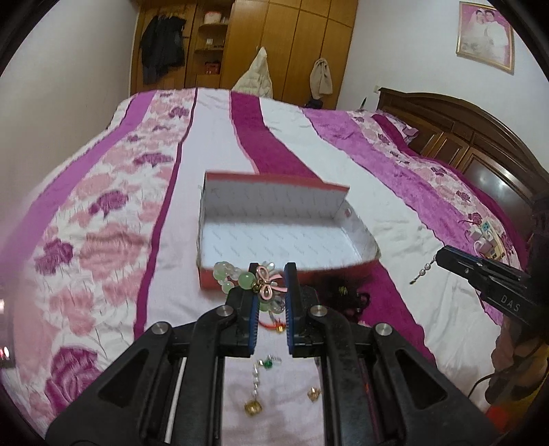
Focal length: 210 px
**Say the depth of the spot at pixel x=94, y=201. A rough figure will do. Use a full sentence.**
Measured from the camera, the spot at pixel x=94, y=201 is 12 inches away.

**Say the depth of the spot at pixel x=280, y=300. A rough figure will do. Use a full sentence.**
Measured from the camera, the spot at pixel x=280, y=300 is 4 inches away.

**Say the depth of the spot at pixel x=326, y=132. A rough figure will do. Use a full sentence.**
Measured from the camera, the spot at pixel x=326, y=132 is 42 inches away.

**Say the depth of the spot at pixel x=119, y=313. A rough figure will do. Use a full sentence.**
Measured from the camera, the spot at pixel x=119, y=313 is 7 inches away.

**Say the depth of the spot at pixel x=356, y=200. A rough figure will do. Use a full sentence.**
Measured from the camera, the spot at pixel x=356, y=200 is 20 inches away.

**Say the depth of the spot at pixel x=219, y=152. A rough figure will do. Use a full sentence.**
Measured from the camera, the spot at pixel x=219, y=152 is 24 inches away.

